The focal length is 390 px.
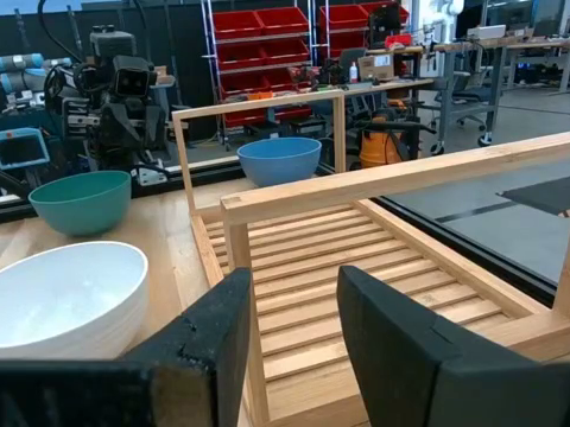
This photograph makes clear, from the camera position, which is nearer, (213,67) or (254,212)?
(254,212)

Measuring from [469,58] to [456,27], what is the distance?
1052 mm

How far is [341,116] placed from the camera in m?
0.590

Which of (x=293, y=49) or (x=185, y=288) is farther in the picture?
(x=293, y=49)

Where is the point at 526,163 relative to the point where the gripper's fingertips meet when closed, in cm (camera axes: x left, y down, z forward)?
(-12.6, -4.6, 10.4)

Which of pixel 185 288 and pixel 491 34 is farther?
pixel 491 34

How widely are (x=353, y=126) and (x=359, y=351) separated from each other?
3347 mm

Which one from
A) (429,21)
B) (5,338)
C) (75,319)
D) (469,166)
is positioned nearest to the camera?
(469,166)

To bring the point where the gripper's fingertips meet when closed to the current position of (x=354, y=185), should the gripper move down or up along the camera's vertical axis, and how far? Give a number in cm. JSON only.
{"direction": "up", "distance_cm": 3.2}

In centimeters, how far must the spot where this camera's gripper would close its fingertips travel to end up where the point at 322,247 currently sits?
36.4

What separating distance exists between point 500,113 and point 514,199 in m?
2.897

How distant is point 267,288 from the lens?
395mm

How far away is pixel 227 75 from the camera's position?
420.3 cm

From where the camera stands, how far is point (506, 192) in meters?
2.786

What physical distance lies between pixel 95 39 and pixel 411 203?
2503 millimetres

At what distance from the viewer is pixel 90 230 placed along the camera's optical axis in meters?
0.538

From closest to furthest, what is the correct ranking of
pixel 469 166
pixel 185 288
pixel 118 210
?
pixel 469 166 → pixel 185 288 → pixel 118 210

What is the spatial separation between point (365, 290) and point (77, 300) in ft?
1.161

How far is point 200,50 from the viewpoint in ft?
13.434

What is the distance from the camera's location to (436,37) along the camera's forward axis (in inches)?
136.53

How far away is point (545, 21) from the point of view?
6016 millimetres

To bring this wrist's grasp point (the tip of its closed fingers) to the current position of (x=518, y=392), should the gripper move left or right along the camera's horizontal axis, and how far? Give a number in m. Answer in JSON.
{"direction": "right", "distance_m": 0.024}

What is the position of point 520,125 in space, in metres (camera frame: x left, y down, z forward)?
(-2.546, -0.959, 4.338)

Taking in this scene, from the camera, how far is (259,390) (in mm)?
212

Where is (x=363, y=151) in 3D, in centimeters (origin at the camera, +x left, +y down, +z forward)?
(-65.1, -52.0, 326.1)

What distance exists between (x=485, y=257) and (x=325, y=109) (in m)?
3.023

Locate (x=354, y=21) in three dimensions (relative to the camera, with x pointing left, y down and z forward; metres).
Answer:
(-0.788, -2.205, 4.468)
